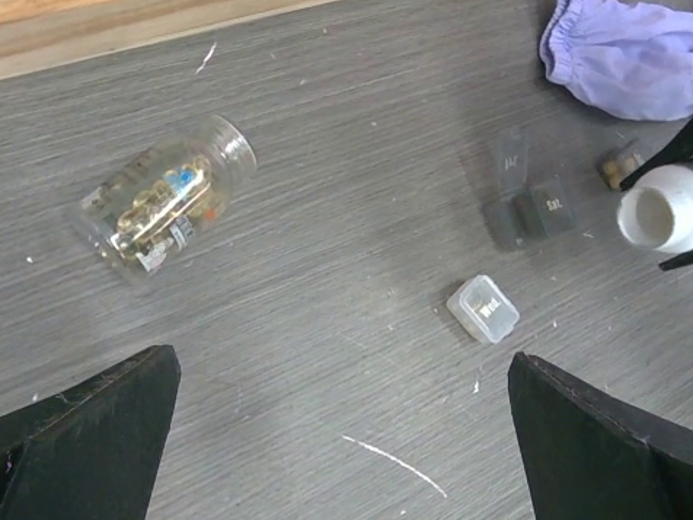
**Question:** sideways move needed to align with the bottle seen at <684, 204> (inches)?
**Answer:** 7.0 inches right

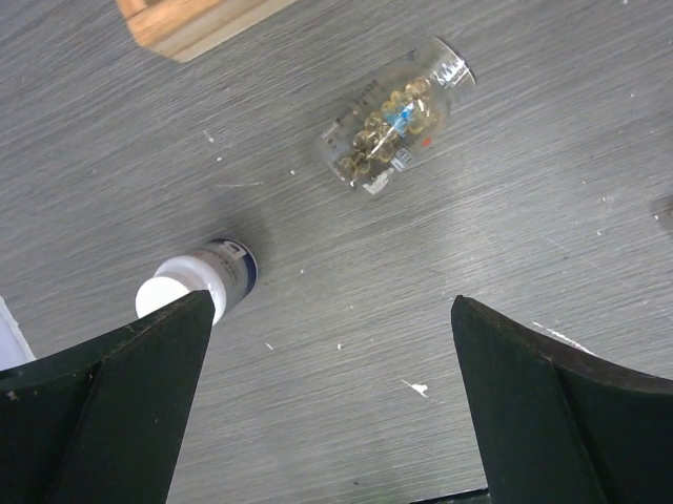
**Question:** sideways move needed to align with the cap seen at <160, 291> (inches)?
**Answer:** 3.8 inches left

